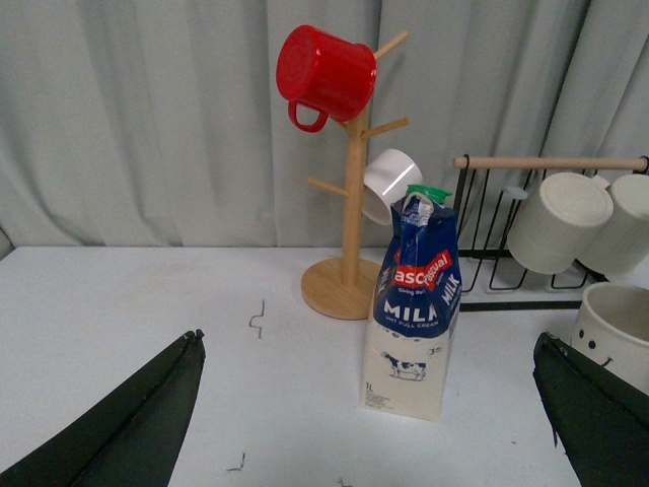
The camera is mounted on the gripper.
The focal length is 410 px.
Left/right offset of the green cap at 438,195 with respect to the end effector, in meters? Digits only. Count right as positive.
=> 0.077
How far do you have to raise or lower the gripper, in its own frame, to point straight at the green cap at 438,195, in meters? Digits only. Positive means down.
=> 0.046
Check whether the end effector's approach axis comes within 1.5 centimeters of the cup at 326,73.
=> no
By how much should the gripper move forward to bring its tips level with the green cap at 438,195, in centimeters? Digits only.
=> 20.4
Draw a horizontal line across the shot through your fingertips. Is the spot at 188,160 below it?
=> no
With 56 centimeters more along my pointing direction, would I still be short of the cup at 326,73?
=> no
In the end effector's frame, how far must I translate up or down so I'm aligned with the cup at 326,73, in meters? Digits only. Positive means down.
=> -0.027
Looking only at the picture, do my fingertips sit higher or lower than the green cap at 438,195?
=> lower
